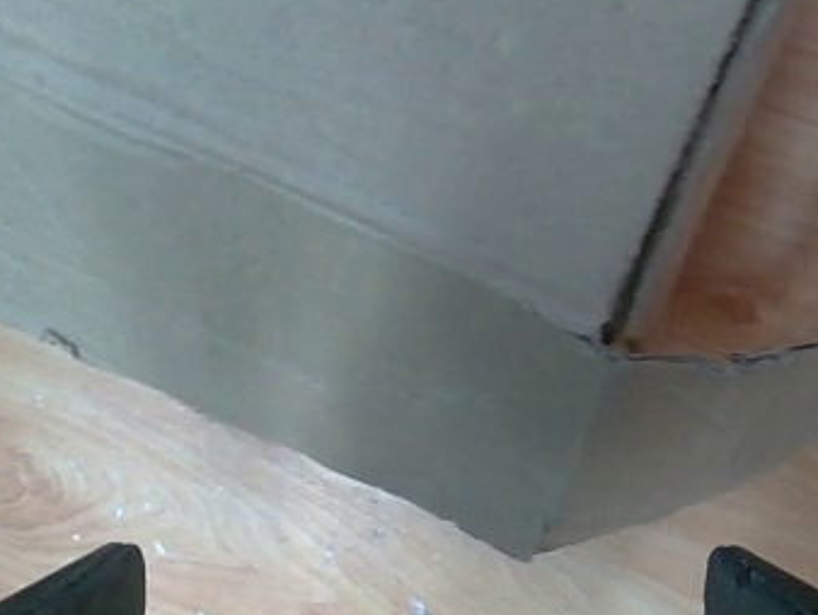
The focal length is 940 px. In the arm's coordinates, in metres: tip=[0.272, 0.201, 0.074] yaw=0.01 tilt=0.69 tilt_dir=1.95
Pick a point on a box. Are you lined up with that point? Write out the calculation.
Box: at (342, 156)
Where the gripper would land if it went straight down: (480, 470)
Offset right in the picture ~ -0.005 m
Offset up in the picture ~ 0.062 m
Picture right, in the arm's axes = (cos(yaw), sin(yaw)) = (cos(0.01), sin(0.01)) = (1.000, 0.010)
Picture up, in the arm's axes = (-sin(yaw), cos(yaw)) = (-0.010, 1.000)
Move = offset right * picture right + offset up * picture up = -0.005 * (1.000, 0.010) + 0.062 * (-0.010, 1.000) = (-0.006, 0.062) m
Target = tip + move = (0.272, 0.201) + (-0.006, 0.062) = (0.266, 0.263) m
Distance to move = sqrt((-0.006)**2 + 0.062**2) = 0.062 m
Lined up (within 0.02 m)? 0.062 >= 0.02, so no
